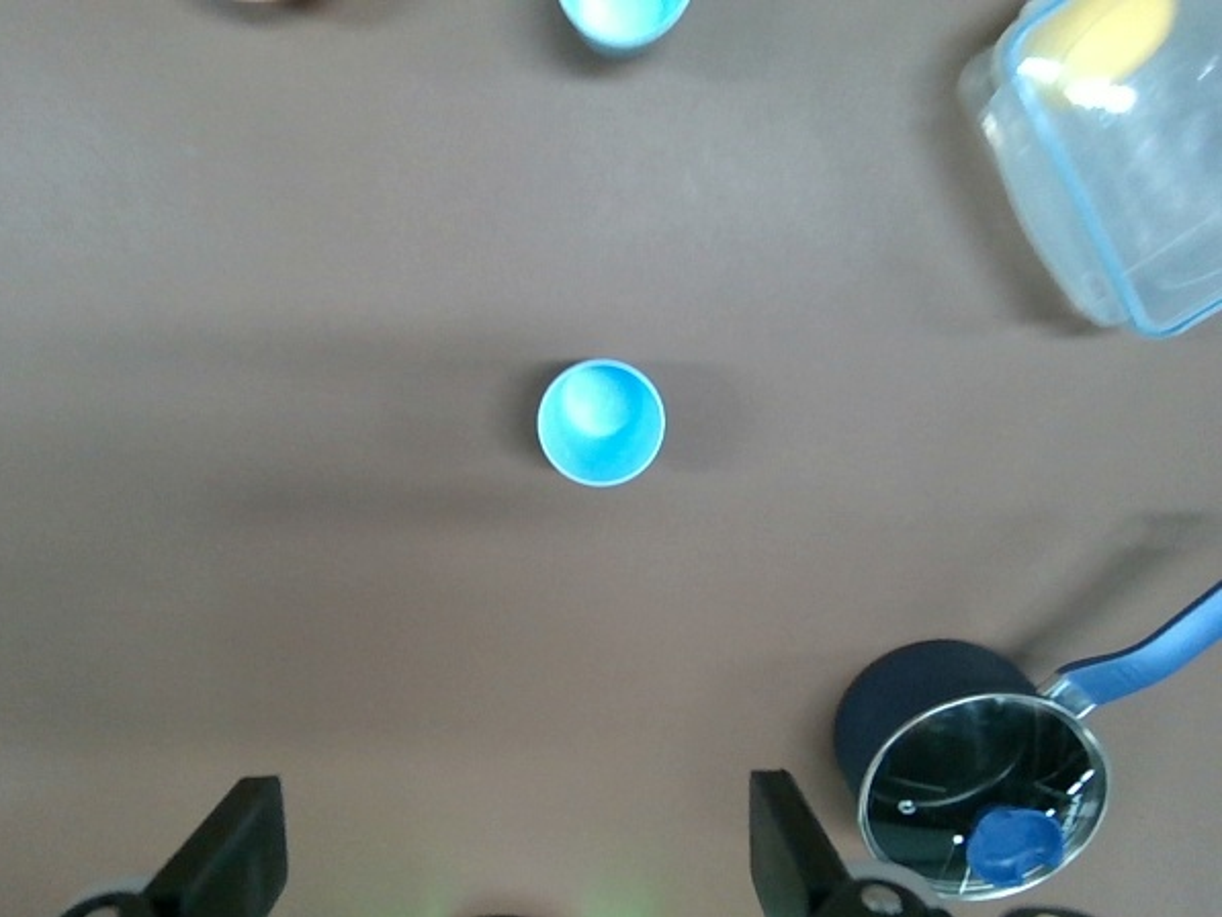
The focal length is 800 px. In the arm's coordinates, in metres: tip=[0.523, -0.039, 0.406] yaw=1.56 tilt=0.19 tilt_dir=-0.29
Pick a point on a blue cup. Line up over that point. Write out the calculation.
Blue cup: at (600, 424)
Spot straight below the gripper: (580, 407)
Error right in the image ≈ 0.014 m
Error up in the image ≈ -0.012 m
Image right, in the arm's axes = (cos(yaw), sin(yaw)) = (cos(1.56), sin(1.56)) = (0.011, 1.000)
Image up, in the arm's axes = (-sin(yaw), cos(yaw)) = (-1.000, 0.011)
Move = error right × image right + error up × image up = 0.014 × (0.011, 1.000) + (-0.012) × (-1.000, 0.011) = (0.012, 0.014) m
New position = tip + move = (0.523, -0.039) + (0.012, 0.014) = (0.535, -0.025) m
Distance to move = √(0.012² + 0.014²) = 0.018 m
Lined up before moving (within 0.02 m)? 0.018 < 0.02, so yes
